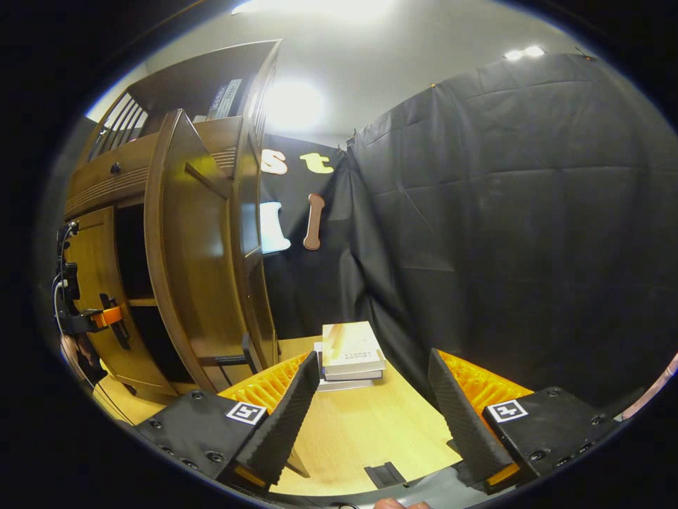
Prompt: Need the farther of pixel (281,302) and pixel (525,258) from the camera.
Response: pixel (281,302)

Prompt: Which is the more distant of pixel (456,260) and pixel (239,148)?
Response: pixel (456,260)

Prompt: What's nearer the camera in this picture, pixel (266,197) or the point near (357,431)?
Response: point near (357,431)

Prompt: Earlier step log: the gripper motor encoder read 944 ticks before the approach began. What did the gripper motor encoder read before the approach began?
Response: It read 944 ticks.

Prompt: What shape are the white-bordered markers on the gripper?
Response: Square

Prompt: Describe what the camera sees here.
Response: A gripper with two black and orange fingers points over a light wooden surface where a few books are stacked. A brown wooden cabinet stands on the left, and black sheeting hangs behind and to the right. Some decorative letters are fixed to the dark backdrop under bright ceiling lights.

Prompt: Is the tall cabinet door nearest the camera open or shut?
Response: Open

